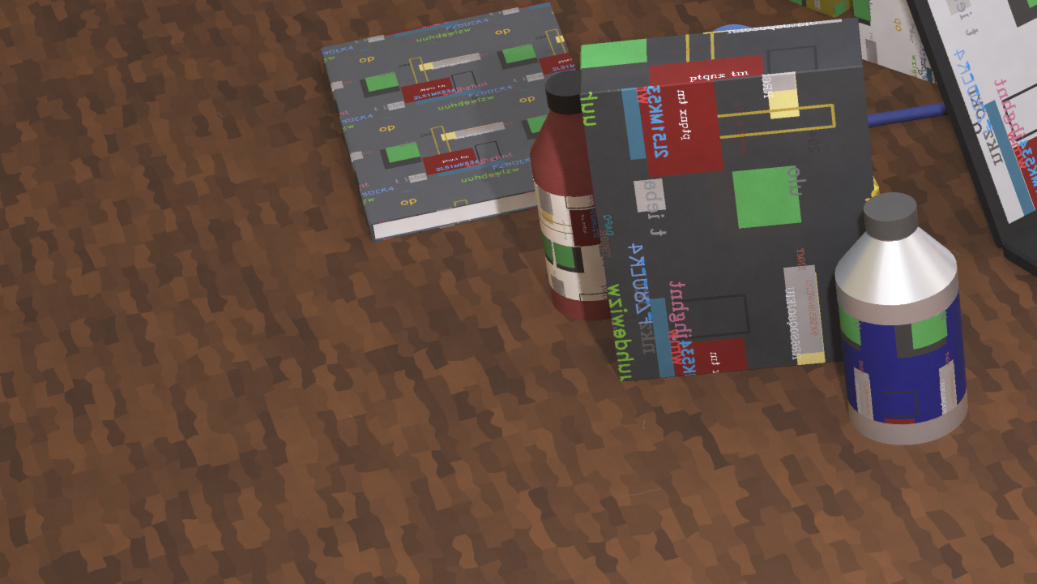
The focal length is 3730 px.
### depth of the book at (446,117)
The book at (446,117) lies at roughly 8.2 feet from the camera.

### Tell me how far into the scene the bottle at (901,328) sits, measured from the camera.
The depth of the bottle at (901,328) is 7.0 feet.

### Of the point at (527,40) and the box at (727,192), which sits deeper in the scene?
Between the box at (727,192) and the point at (527,40), the one that lies farther from the camera is the point at (527,40).

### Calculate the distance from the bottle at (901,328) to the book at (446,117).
The distance of the bottle at (901,328) from the book at (446,117) is about 1.6 feet.

